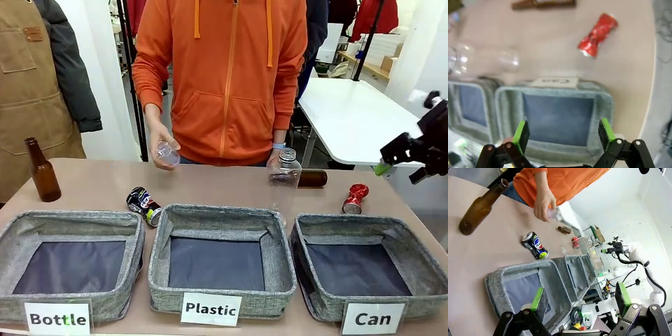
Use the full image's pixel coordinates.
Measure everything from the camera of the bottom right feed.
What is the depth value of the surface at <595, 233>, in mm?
2508 mm
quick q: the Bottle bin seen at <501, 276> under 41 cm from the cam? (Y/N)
Y
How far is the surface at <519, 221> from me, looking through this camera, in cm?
55.4 cm
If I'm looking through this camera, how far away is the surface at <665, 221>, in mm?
2364 mm
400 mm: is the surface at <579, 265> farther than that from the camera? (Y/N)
Y
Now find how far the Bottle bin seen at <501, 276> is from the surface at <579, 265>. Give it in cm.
62.7 cm
